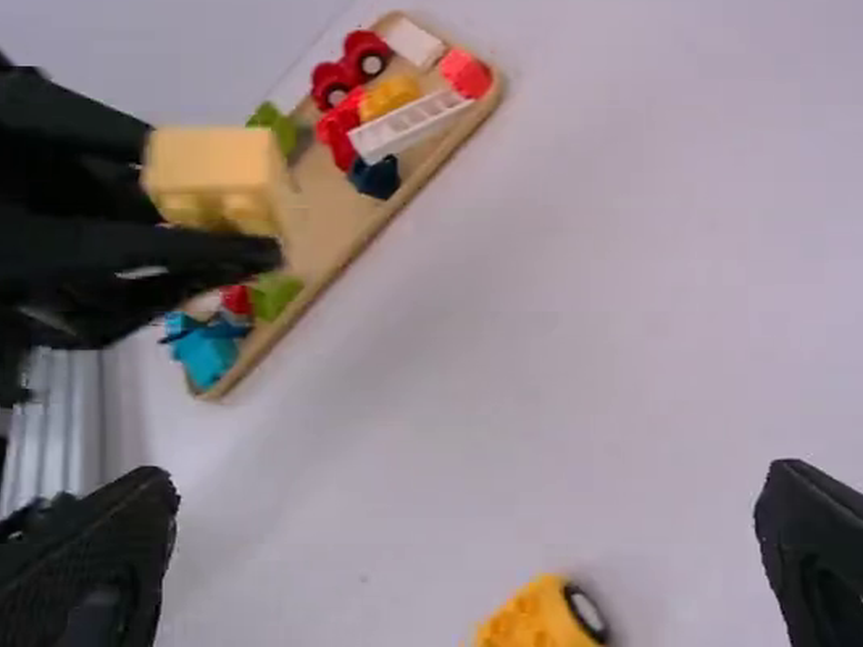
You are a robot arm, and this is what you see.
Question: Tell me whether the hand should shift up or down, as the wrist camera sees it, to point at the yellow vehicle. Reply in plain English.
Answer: For the jaws to point directly at the yellow vehicle, the camera frame direction is down.

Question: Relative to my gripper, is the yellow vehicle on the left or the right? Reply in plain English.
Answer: Relative to the gripper, the yellow vehicle is on the right.

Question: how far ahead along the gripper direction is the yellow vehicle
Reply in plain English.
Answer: The axial distance from the jaws to the yellow vehicle is 10.5 cm.

